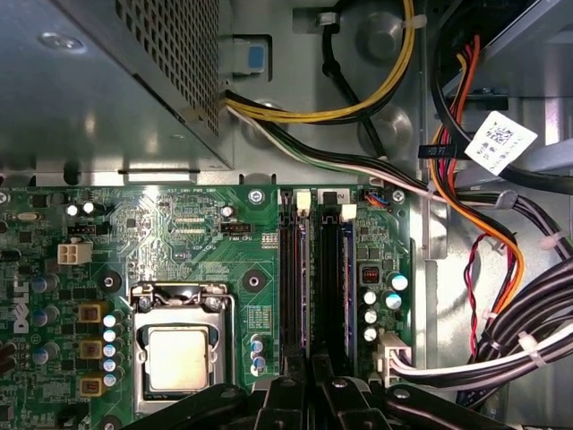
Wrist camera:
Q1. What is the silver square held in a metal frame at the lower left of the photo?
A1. It is a computer processor sitting in its socket.

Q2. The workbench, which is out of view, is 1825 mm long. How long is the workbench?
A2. The workbench is 1825 mm long.

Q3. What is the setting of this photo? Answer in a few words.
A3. Inside an open desktop computer case

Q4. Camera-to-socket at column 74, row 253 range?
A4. The camera is 17.2 cm from the socket at column 74, row 253.

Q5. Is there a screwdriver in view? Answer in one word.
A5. No

